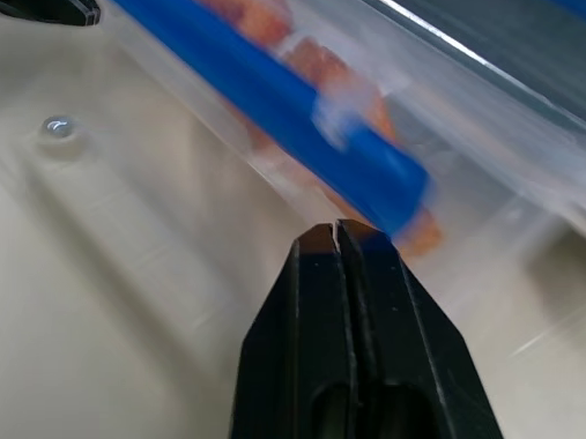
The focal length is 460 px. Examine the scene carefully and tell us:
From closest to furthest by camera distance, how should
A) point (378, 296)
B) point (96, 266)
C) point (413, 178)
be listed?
point (378, 296) → point (413, 178) → point (96, 266)

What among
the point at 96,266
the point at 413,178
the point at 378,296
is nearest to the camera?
the point at 378,296

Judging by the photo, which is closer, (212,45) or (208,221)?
(212,45)

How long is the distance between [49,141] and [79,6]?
0.067 meters

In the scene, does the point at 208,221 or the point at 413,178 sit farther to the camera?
the point at 208,221

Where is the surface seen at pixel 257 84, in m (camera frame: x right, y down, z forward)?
(-0.008, -0.031, 0.106)

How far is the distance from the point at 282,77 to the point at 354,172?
0.092ft

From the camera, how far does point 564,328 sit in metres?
0.174

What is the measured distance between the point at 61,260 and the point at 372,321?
0.134m

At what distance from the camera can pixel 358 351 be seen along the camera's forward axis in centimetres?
6.1

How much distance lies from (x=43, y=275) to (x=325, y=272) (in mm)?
124

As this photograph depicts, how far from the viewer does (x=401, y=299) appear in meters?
0.066

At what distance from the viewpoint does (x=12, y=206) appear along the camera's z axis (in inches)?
6.75

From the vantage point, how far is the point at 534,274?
0.184 meters

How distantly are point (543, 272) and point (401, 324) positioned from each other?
0.496ft

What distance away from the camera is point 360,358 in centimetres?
6.1

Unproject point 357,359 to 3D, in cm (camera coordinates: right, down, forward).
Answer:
(0.9, 1.8, 6.1)

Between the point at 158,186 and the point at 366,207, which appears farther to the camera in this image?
the point at 158,186

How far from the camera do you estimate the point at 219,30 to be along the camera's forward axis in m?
0.114

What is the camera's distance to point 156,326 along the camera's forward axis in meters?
0.151

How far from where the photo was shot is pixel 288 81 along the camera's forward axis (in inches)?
4.01

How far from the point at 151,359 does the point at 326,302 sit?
0.322 feet

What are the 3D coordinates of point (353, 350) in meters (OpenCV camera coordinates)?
(0.008, 0.017, 0.061)
